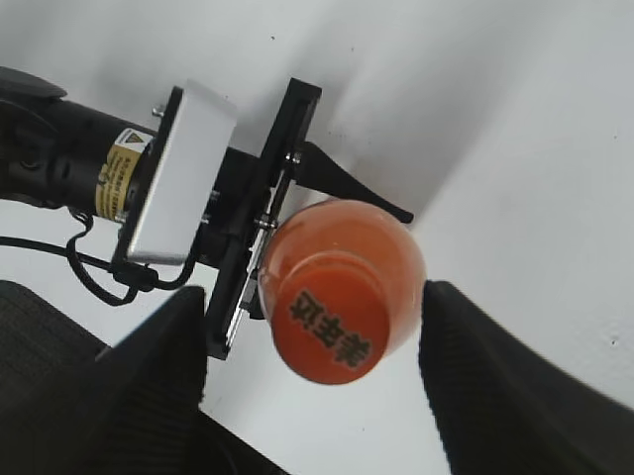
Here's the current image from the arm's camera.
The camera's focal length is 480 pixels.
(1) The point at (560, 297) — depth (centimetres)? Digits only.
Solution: 33.7
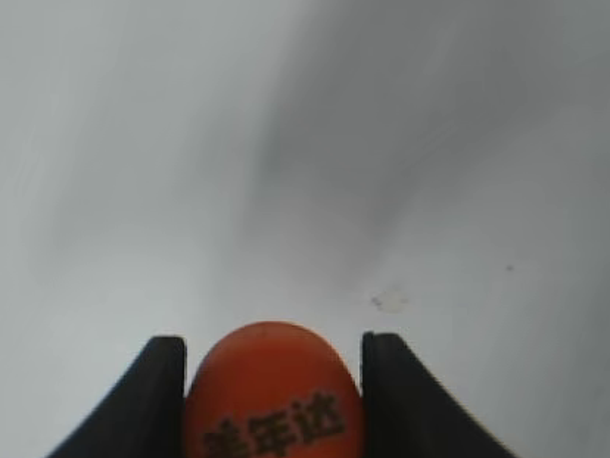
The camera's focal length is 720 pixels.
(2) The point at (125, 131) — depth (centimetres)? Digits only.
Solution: 15.2
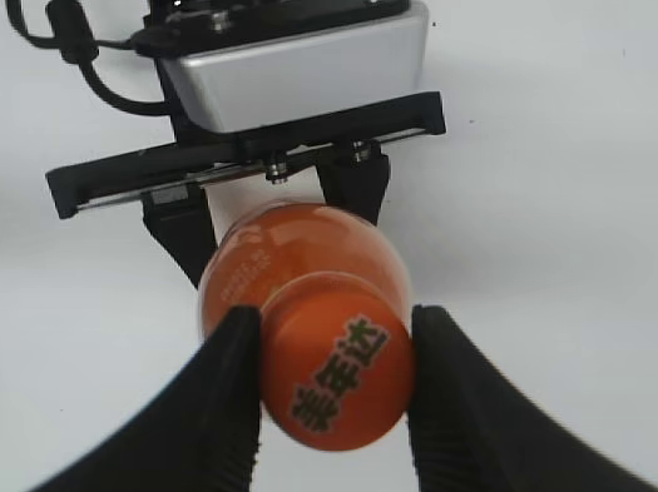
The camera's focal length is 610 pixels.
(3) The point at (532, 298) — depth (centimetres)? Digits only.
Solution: 37.1
